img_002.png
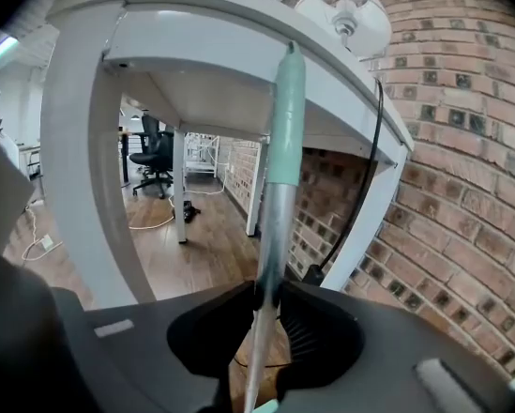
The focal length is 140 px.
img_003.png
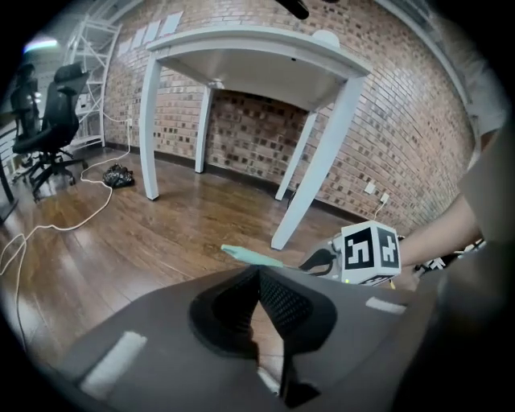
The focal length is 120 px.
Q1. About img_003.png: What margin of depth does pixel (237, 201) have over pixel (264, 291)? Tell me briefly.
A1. 700 millimetres more distance.

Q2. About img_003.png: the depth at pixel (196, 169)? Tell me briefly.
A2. Close to 963 millimetres.

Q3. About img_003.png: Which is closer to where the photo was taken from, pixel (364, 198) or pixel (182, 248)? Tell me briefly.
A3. That would be pixel (182, 248).

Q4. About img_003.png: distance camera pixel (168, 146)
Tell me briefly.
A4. I'd estimate 953 millimetres.

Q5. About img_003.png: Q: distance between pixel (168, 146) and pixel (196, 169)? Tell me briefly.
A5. About 420 millimetres, straight-line.

